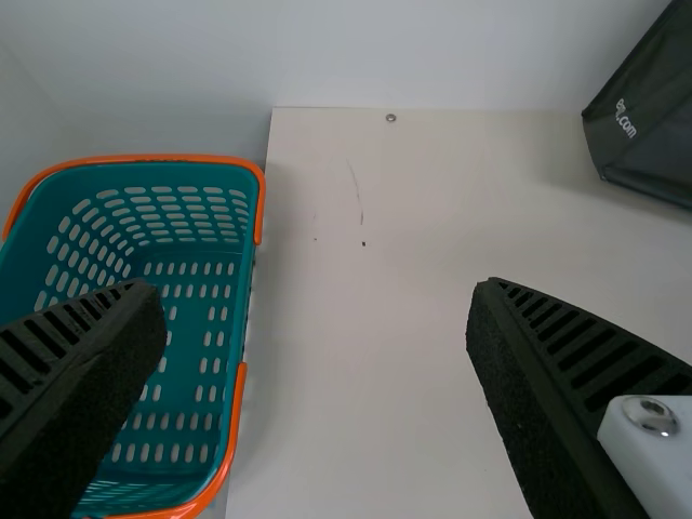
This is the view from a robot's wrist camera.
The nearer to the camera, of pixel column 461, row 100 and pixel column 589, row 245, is pixel column 589, row 245.
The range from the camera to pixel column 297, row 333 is 17.7 inches.
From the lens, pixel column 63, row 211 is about 19.4 inches away.
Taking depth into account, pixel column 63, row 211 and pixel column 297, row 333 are 12.4 inches apart.
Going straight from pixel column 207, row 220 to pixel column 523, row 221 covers 16.4 inches.
